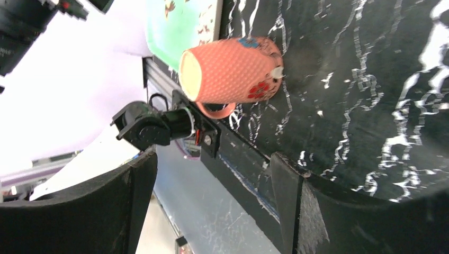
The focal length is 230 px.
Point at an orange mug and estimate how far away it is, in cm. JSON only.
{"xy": [231, 68], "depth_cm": 23.7}
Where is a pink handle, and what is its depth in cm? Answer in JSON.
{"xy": [220, 114], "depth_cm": 32.8}
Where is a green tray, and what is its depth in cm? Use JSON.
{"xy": [175, 25], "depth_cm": 46.2}
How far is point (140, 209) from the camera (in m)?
0.12
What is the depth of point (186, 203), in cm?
65.6
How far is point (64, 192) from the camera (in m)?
0.08
